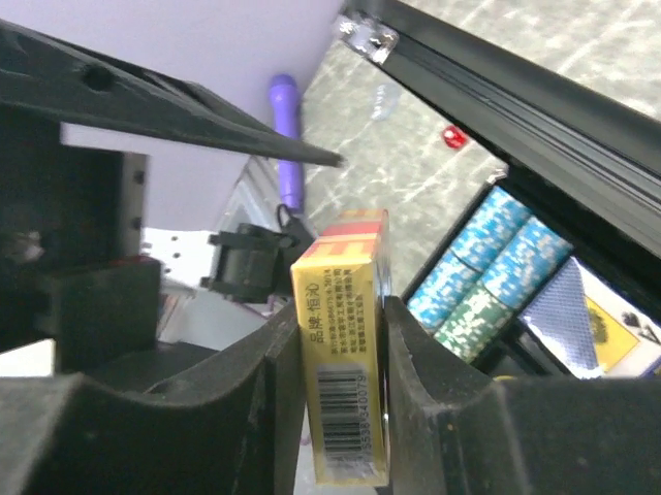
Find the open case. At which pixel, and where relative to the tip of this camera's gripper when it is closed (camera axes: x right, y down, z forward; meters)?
(641, 175), offset (0.077, -0.037, -0.037)

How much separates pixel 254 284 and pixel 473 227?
0.246 meters

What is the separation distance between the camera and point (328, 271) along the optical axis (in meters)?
0.110

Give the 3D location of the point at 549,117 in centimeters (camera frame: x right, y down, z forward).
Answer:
(6.9, -4.1, 13.5)

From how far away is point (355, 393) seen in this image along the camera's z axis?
0.117 meters

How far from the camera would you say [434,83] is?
17.4 centimetres

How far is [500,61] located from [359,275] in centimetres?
10.2

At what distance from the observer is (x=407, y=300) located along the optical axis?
431 millimetres

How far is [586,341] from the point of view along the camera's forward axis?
0.303 meters

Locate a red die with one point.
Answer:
(452, 135)

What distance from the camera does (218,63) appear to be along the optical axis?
26.60 inches

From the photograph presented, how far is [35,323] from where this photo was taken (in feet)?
0.553

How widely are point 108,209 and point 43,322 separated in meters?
0.047

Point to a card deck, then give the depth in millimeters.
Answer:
(337, 289), 111 millimeters

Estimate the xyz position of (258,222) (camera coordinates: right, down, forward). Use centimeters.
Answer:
(-11.4, -4.1, 73.4)

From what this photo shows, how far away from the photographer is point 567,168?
127mm

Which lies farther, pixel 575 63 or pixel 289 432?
pixel 575 63

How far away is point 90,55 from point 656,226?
0.162m

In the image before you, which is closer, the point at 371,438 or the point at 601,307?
the point at 371,438

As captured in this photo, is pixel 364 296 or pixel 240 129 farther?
pixel 240 129

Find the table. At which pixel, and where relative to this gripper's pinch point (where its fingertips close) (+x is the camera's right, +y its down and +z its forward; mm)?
(641, 52), offset (244, -175, 188)
